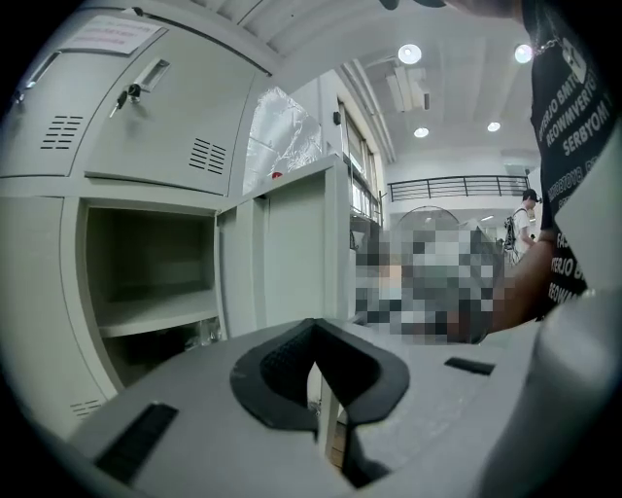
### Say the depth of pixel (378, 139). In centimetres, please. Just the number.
443.2

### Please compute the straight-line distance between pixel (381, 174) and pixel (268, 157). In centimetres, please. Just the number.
577.1

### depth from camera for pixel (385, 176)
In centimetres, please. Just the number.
536.3

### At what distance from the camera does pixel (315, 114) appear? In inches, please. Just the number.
51.3

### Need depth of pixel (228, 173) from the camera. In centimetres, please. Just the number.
26.1

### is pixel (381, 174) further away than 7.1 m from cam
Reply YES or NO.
NO.

